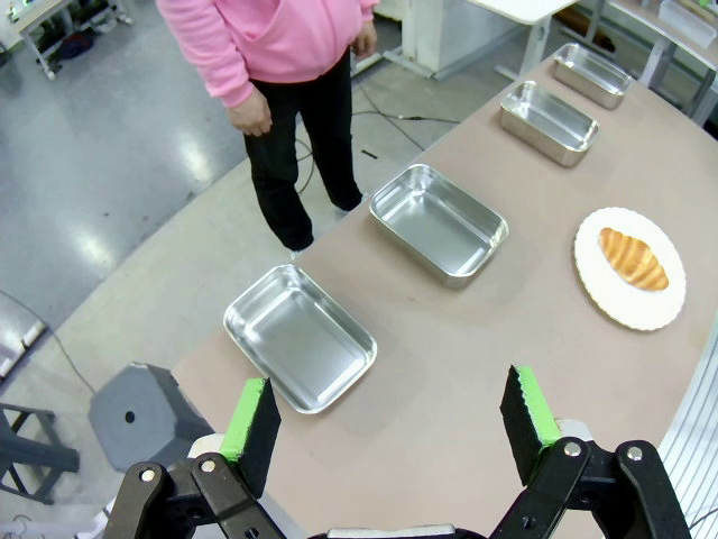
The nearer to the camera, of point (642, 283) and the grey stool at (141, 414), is point (642, 283).
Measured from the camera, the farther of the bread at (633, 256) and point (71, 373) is point (71, 373).
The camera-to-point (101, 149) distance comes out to 213.6 centimeters.
